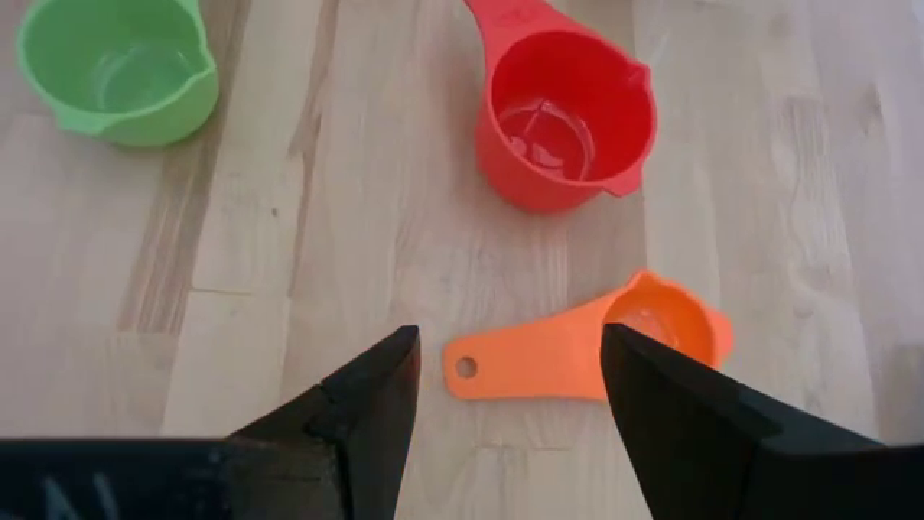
Query: If a reach ended at the red cup at (562, 119) instead of the green cup at (119, 65), which way must the arm go to fix it, left or right?
(A) right
(B) left
Result: (B)
Query: If you push the green cup at (119, 65) sideways from its right side, as seen from the camera, does it move toward the gripper or away from the gripper?
(A) away from the gripper
(B) toward the gripper
Result: (A)
Query: Once the picture is rotated 180 degrees, which would have the larger top-origin y pixel value, the orange cup at (572, 353) or the red cup at (562, 119)?
(A) the red cup
(B) the orange cup
Result: (A)
